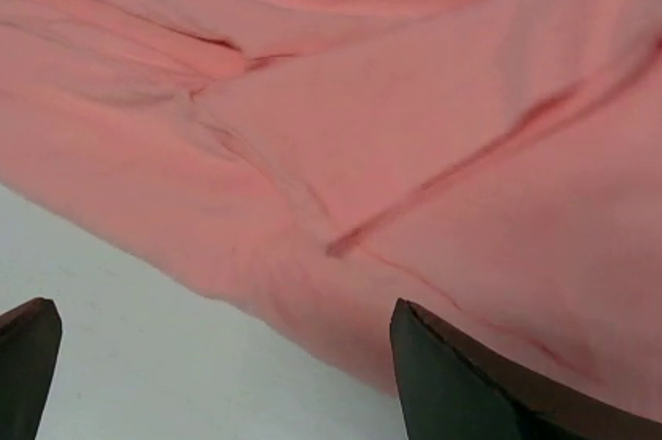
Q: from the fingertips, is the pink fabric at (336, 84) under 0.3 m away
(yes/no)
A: yes
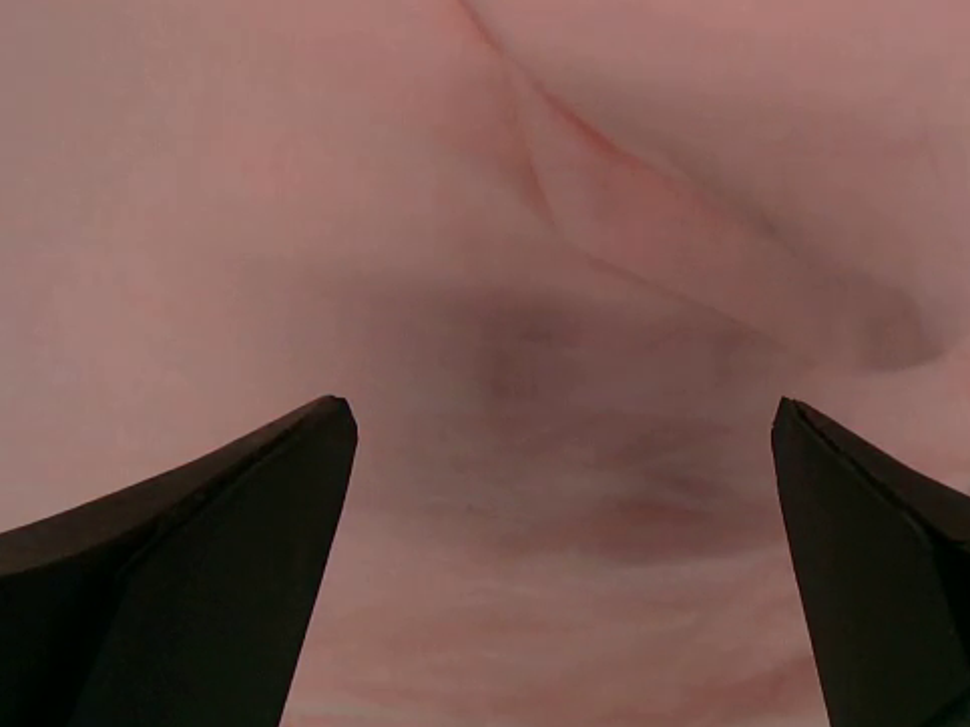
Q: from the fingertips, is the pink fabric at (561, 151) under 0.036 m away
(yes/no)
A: no
